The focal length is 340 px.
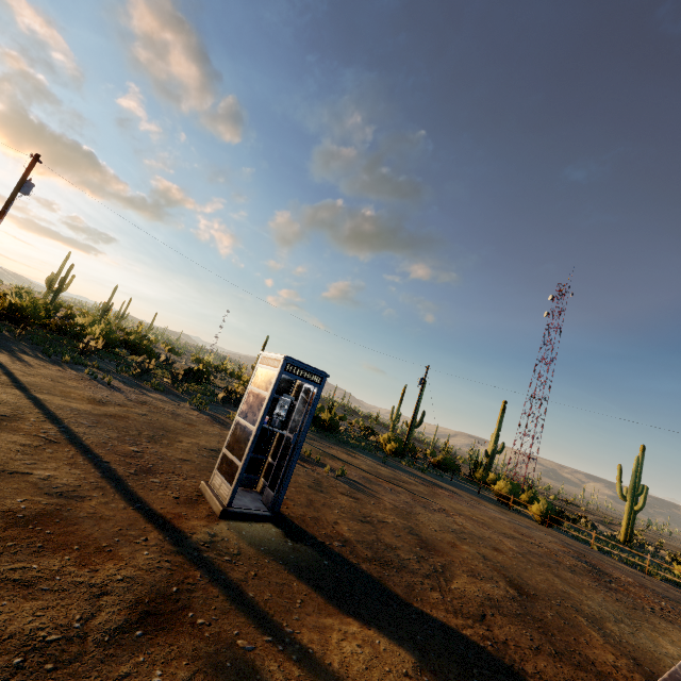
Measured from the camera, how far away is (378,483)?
44.2 ft

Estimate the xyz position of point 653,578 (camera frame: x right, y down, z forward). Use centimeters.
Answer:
(1530, 1161, 1662)

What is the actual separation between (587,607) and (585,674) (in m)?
3.89

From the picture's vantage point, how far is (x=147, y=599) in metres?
3.08

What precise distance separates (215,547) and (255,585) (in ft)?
2.67

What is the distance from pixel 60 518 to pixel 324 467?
9.43m

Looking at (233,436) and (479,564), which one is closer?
(233,436)

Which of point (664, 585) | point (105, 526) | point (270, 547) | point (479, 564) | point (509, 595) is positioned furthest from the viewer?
point (664, 585)

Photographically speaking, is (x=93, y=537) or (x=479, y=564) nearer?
(x=93, y=537)

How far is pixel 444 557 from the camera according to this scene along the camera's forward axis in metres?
7.37

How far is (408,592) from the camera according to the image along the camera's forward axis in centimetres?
516

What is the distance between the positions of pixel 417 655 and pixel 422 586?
2.10 metres

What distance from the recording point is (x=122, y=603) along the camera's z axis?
292cm

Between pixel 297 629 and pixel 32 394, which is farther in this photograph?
pixel 32 394

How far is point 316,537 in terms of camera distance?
5.84 metres

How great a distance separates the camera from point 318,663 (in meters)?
3.06

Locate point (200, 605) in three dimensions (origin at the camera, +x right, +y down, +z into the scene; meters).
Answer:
(-1.34, 2.54, 3.26)

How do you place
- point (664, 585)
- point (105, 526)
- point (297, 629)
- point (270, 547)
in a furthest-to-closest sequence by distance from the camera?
1. point (664, 585)
2. point (270, 547)
3. point (105, 526)
4. point (297, 629)

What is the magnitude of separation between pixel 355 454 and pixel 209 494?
51.8ft

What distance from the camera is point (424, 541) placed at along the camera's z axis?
810 cm

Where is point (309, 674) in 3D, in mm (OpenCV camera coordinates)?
(-267, 2841, 2900)

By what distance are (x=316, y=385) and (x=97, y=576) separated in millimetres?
3835

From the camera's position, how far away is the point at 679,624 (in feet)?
28.9
